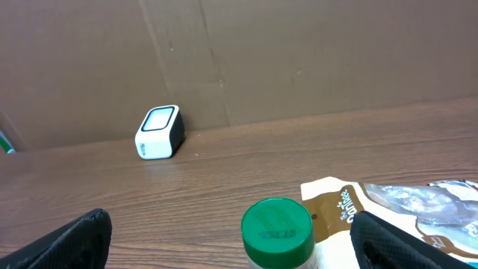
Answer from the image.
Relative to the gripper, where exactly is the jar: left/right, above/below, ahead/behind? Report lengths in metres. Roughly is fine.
You'd move 0.04 m to the right, 0.09 m down and 0.09 m forward.
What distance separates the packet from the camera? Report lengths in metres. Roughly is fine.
Estimated at 0.25 m.
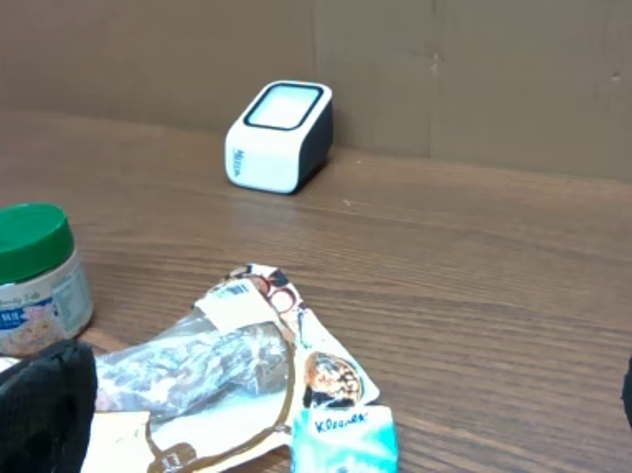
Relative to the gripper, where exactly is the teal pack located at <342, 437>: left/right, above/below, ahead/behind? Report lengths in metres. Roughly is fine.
You'd move 0.02 m to the left, 0.16 m down and 0.12 m forward.
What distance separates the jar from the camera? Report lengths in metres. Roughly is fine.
Estimated at 0.33 m.
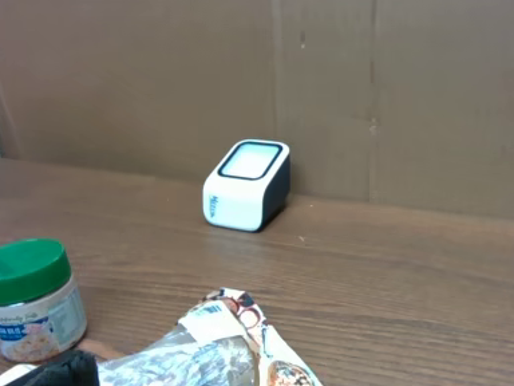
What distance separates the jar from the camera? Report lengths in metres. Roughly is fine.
Estimated at 0.33 m.
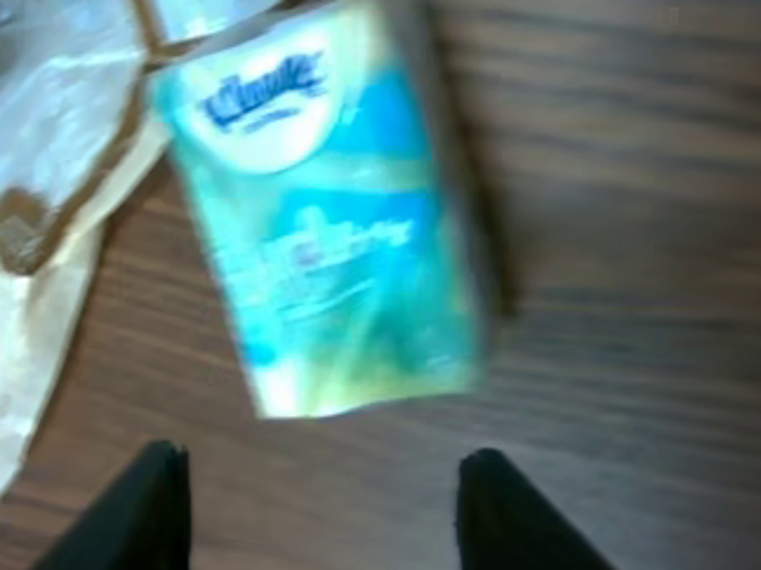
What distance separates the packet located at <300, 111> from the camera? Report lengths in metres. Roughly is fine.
Estimated at 0.14 m.
